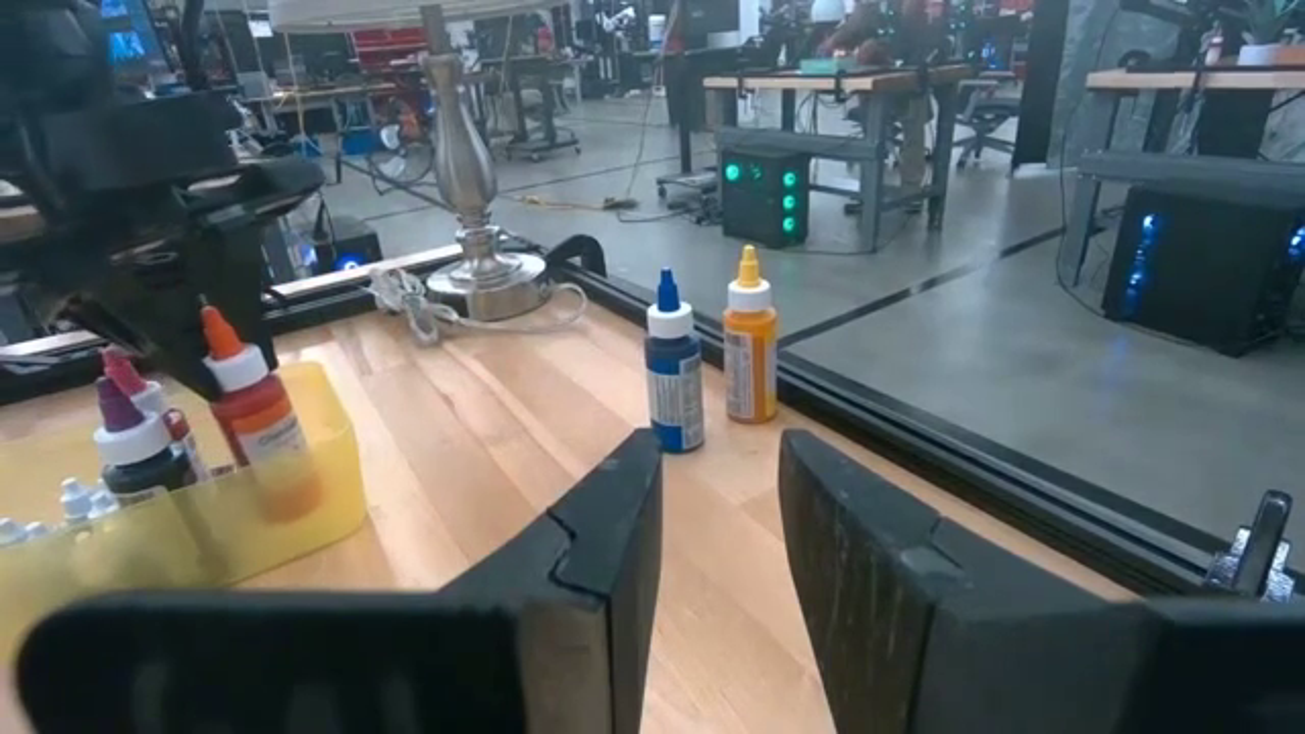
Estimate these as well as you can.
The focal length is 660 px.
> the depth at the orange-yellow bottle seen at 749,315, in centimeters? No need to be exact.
43
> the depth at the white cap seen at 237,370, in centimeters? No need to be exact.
33
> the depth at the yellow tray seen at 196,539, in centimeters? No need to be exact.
33
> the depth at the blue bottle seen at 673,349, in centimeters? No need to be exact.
40
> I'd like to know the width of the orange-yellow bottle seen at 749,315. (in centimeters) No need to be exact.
3
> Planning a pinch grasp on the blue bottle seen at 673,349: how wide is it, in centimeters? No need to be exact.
3
